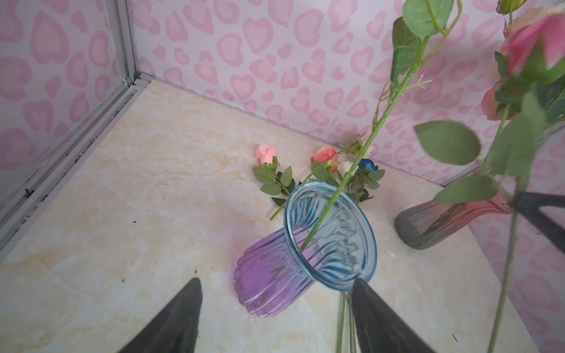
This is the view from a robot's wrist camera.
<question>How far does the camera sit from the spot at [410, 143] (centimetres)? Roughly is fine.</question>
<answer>Roughly 70 centimetres from the viewpoint.</answer>
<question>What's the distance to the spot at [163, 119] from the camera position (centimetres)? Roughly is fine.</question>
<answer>Approximately 47 centimetres.</answer>
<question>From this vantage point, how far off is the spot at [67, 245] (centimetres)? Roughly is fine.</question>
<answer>Around 28 centimetres.</answer>
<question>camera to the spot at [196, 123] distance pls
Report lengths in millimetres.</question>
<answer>The spot at [196, 123] sits about 498 millimetres away.</answer>
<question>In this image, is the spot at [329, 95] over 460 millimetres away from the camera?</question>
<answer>Yep</answer>
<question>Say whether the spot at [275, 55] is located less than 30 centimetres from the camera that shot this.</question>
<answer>Nope</answer>
